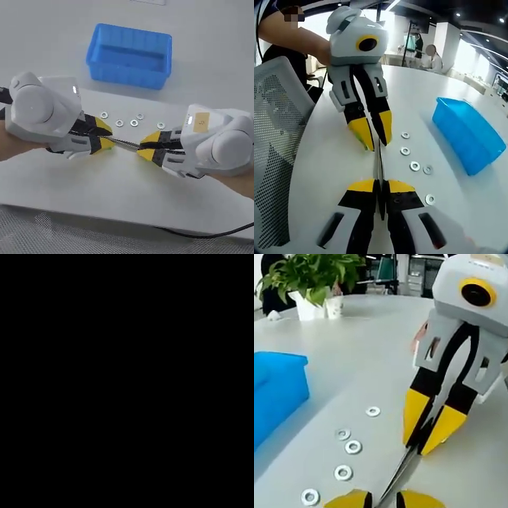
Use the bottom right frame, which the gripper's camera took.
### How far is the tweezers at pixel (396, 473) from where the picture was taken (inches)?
5 in

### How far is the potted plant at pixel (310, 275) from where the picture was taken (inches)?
20 in

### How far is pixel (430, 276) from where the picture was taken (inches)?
185 in

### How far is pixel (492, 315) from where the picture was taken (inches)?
5 in

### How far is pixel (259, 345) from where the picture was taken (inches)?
17 in

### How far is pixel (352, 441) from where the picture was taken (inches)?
6 in

